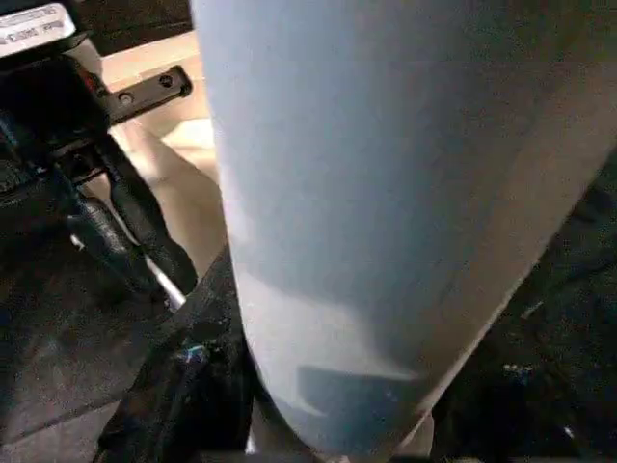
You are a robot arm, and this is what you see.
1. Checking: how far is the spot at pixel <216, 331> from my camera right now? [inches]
2.9 inches
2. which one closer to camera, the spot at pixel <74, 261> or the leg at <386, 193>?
the leg at <386, 193>
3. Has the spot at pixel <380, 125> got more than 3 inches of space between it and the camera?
no
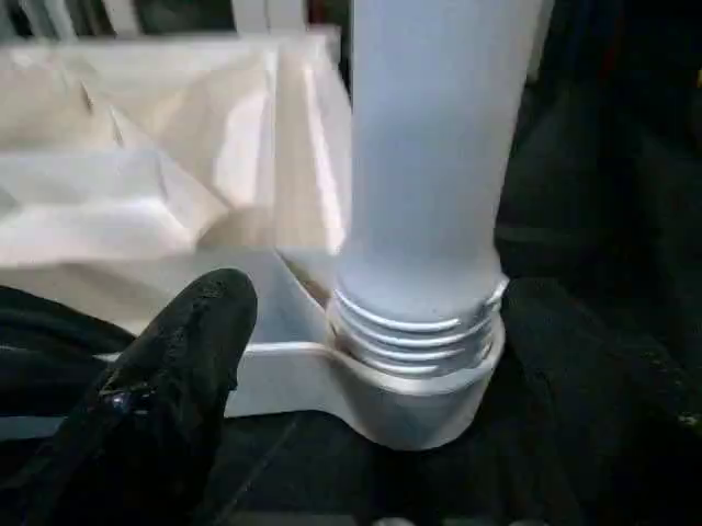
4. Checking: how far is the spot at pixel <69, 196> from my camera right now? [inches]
10.2 inches
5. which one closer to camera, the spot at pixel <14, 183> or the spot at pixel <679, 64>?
the spot at pixel <14, 183>
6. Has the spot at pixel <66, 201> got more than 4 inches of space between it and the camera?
yes
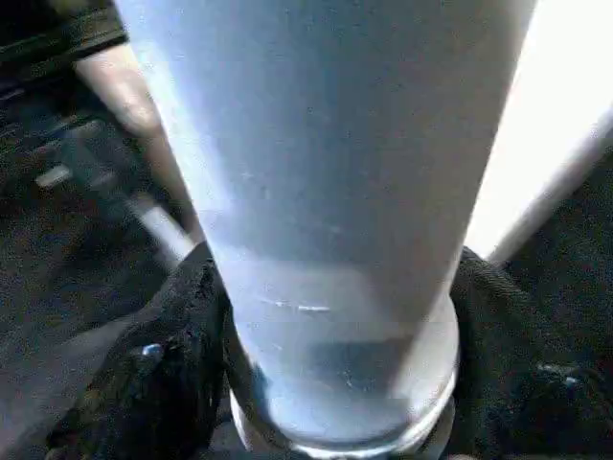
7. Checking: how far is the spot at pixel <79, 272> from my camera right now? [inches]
6.9 inches
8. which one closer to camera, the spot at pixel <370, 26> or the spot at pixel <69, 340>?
the spot at pixel <370, 26>
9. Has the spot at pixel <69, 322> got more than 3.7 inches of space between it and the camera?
yes
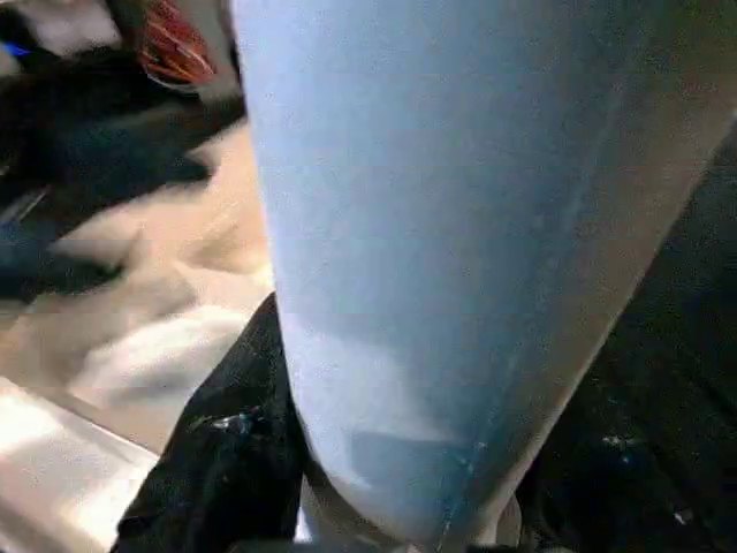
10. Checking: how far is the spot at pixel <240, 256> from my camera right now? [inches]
14.0 inches
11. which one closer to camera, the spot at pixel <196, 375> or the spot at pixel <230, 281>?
the spot at pixel <196, 375>
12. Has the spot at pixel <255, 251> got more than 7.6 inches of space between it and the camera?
yes
